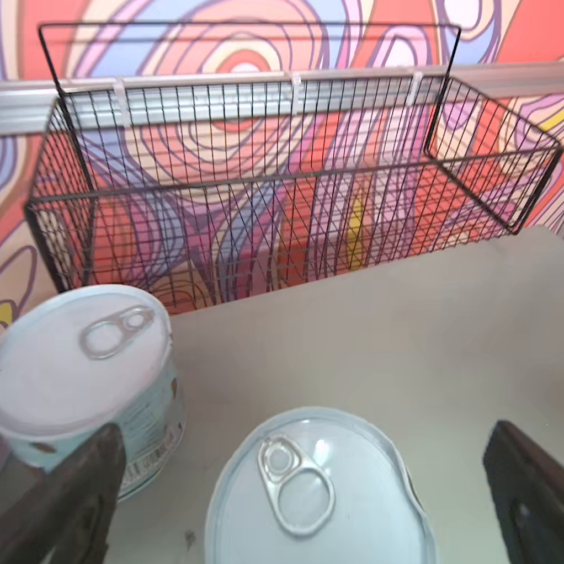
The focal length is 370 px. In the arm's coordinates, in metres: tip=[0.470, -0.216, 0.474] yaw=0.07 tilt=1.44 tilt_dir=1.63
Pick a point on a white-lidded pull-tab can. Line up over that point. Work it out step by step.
White-lidded pull-tab can: pixel (79, 368)
Going straight down, the gripper lands at: (291, 532)
Gap right in the picture ≈ -0.092 m
Gap up in the picture ≈ 0.054 m
Picture right, in the arm's axes = (cos(yaw), sin(yaw)) = (cos(0.07), sin(0.07)) = (0.998, 0.070)
Picture up, in the arm's axes = (-sin(yaw), cos(yaw)) = (-0.070, 0.998)
Move = gap right × picture right + gap up × picture up = -0.092 × (0.998, 0.070) + 0.054 × (-0.070, 0.998) = (-0.096, 0.047) m
Target = tip + move = (0.470, -0.216) + (-0.096, 0.047) = (0.374, -0.169) m
Length of the move = √((-0.096)² + 0.047²) = 0.107 m
Lined up before moving (within 0.02 m)? 0.107 ≥ 0.02, so no
